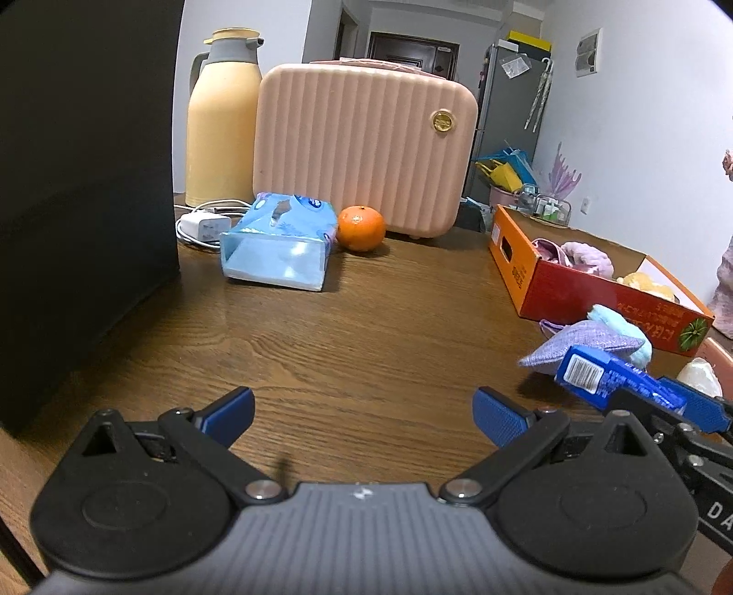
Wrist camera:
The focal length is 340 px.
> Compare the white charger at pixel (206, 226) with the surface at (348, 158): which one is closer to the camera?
the white charger at pixel (206, 226)
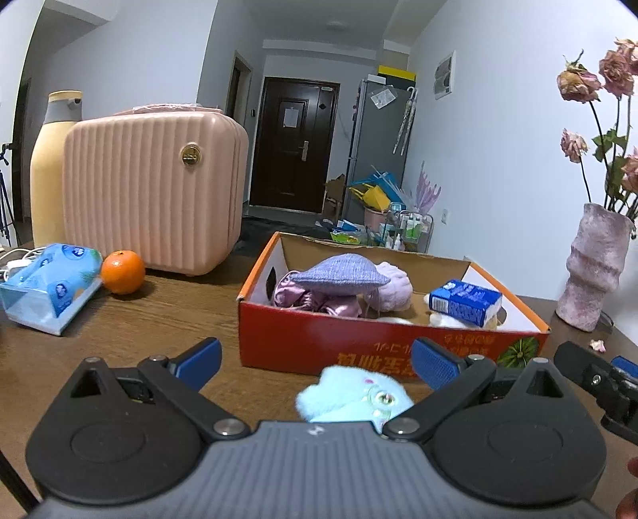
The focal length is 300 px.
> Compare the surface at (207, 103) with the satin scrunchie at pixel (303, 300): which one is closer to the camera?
the satin scrunchie at pixel (303, 300)
